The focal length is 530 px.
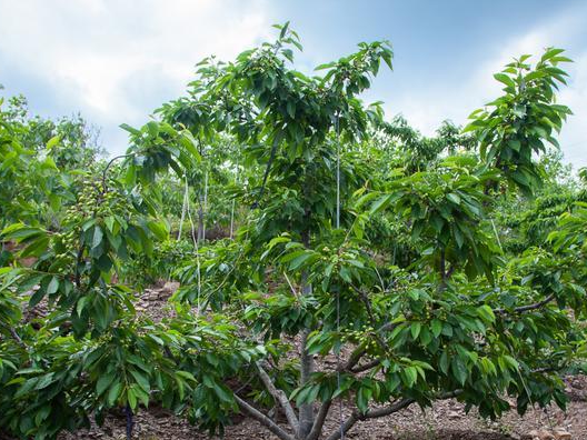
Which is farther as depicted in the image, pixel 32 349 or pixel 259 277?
pixel 259 277

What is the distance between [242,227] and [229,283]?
1.40 ft

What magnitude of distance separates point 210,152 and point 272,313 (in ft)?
6.97

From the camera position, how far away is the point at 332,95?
10.1ft

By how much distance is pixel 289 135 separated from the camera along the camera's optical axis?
3129mm

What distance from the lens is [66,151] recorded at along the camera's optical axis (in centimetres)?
428

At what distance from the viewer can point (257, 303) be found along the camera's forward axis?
10.3 ft

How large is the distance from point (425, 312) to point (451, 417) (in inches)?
146

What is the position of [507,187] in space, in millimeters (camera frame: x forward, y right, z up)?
(2828, 1182, 182)

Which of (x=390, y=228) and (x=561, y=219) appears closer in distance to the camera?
(x=561, y=219)

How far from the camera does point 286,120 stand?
3.09 metres

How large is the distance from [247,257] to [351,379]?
53.7 inches

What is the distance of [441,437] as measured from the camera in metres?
4.65

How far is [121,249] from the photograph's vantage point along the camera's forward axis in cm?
196

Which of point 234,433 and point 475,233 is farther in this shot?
point 234,433

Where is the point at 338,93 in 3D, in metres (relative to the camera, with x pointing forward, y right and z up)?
(3.10, 0.27, 0.75)

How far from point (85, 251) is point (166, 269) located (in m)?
2.52

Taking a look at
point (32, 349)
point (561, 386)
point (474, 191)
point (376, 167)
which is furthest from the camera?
point (376, 167)

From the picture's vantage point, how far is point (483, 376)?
2359mm

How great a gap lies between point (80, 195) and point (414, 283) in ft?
4.92

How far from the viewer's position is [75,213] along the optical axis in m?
1.99

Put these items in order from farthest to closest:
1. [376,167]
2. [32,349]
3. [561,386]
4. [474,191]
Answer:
1. [376,167]
2. [561,386]
3. [32,349]
4. [474,191]

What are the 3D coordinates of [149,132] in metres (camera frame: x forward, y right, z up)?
(2.12, -0.57, 0.34)
